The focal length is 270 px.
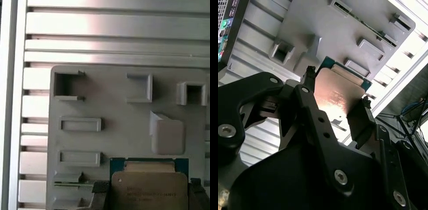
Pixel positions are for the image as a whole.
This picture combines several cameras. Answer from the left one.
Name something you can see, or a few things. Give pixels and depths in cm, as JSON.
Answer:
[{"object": "gray tray", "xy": [120, 96], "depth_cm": 37.7}, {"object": "cpu", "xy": [147, 203], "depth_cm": 15.2}]

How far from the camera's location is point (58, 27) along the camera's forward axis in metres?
0.390

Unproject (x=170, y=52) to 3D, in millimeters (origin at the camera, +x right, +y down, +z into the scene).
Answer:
(93, -74, 374)

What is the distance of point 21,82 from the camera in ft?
1.303

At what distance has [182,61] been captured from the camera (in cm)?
37.2

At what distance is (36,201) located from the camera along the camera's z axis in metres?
0.401

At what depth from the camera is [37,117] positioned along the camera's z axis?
15.77 inches

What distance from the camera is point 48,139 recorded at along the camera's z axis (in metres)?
0.389

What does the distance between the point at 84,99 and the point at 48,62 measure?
76mm

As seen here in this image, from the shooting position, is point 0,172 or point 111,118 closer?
point 111,118

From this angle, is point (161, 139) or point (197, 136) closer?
point (161, 139)

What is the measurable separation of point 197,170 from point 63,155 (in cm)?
18.4

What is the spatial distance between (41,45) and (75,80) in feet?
0.232

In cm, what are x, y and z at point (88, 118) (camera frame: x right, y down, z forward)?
(-2.1, 1.7, 37.3)

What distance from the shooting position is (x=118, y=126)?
37.8cm

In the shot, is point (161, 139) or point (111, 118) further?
point (111, 118)

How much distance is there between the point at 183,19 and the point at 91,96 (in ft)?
0.562

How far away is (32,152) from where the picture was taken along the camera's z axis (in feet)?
1.314
